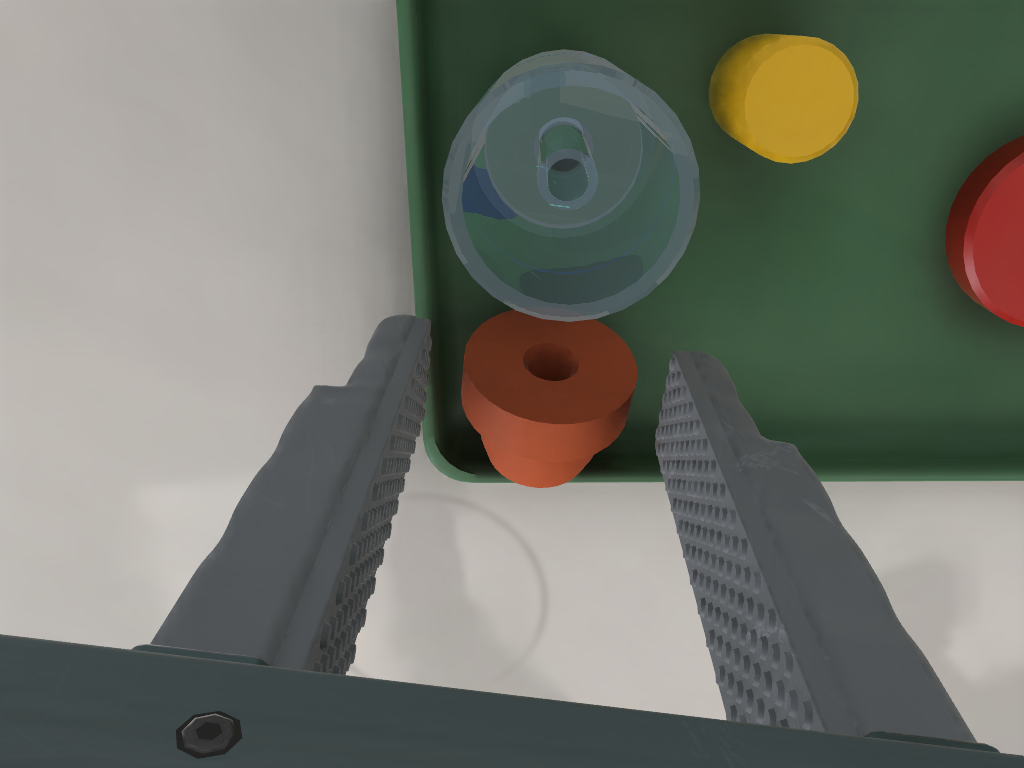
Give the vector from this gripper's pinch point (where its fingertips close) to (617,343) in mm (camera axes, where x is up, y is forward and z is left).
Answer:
(10, 12, -18)

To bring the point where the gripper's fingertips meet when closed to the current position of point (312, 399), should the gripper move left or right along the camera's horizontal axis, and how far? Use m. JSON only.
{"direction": "left", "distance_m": 0.041}

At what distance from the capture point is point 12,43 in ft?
0.712

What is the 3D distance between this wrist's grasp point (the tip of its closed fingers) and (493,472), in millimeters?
37

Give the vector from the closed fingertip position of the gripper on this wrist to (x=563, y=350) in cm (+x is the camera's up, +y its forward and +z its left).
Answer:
(0.8, 0.9, -0.5)

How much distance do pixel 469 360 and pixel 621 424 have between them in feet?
0.124

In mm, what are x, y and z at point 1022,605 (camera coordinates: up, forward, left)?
(-63, 264, -146)

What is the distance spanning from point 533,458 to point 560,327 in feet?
0.114

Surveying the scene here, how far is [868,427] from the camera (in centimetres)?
24.0

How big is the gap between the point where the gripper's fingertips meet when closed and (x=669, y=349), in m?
0.042

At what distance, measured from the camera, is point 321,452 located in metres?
0.137

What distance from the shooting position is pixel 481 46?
20.9 cm

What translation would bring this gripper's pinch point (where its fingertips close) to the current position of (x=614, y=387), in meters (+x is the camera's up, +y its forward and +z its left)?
(-0.001, 0.000, -0.016)

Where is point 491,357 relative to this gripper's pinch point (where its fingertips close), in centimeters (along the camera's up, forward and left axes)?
(0.6, 0.4, 1.2)

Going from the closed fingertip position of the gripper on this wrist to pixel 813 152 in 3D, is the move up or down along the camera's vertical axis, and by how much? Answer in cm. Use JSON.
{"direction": "up", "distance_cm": 4.6}

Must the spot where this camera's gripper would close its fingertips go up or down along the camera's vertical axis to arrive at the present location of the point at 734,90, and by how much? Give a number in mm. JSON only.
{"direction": "up", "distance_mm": 58}

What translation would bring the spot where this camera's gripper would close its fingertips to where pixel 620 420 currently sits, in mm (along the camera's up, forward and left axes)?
(-8, 1, -17)

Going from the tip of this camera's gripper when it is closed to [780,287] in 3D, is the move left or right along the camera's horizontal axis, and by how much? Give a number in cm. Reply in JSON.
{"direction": "right", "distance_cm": 5.8}

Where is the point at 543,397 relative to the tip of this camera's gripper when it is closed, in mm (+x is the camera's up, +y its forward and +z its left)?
(-3, -4, 1)

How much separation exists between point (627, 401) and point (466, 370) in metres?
0.037
